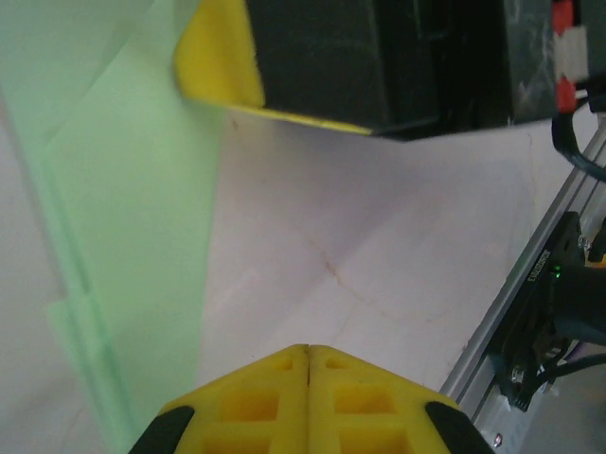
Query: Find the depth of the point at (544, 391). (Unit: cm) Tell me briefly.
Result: 34.3 cm, roughly.
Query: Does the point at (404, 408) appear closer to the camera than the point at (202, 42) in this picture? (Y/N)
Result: Y.
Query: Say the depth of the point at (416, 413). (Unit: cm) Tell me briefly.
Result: About 6.1 cm from the camera.
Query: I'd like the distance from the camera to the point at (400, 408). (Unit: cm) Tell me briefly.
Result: 6.3 cm, roughly.
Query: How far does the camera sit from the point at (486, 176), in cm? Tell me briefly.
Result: About 25.7 cm from the camera.
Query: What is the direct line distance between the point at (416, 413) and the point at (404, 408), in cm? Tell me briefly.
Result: Straight line: 0.2 cm.
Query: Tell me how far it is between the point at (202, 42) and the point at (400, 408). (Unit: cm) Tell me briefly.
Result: approx 10.1 cm
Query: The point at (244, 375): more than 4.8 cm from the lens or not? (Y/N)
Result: Y.
